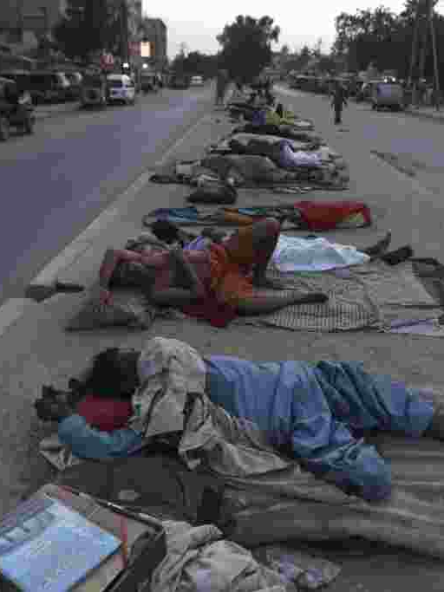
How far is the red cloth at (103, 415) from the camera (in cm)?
303.7
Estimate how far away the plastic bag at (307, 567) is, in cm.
247.1
